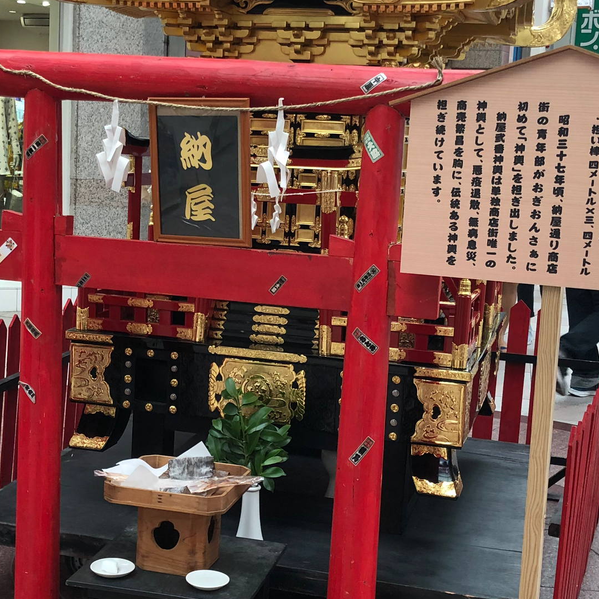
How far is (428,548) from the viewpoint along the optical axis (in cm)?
418

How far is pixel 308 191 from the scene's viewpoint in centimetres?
454

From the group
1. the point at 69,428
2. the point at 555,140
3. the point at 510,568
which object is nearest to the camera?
the point at 555,140

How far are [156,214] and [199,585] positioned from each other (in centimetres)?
120

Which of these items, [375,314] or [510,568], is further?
[510,568]

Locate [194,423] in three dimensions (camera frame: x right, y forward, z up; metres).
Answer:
(-0.49, 4.72, -0.58)

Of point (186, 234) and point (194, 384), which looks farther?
point (194, 384)

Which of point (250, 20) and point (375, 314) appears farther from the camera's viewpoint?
point (250, 20)

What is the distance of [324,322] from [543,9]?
11593 millimetres

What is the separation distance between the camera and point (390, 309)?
3206 mm

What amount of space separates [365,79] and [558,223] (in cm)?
76

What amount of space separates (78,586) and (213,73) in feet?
5.47

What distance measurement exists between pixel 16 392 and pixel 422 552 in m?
2.12

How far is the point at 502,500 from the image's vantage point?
4.87 metres

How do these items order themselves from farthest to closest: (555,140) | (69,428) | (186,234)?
(69,428)
(186,234)
(555,140)

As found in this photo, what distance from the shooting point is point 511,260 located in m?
2.83

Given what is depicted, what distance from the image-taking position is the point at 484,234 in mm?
2850

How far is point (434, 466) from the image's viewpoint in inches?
174

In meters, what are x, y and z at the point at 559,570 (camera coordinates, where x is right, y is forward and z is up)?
(0.84, 3.35, -0.88)

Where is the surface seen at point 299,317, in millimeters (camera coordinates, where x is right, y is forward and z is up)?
(-1, 4529, -79)

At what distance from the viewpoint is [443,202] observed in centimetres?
288

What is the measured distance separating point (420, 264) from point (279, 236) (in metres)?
1.79

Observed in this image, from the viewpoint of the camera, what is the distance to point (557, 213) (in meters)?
2.77
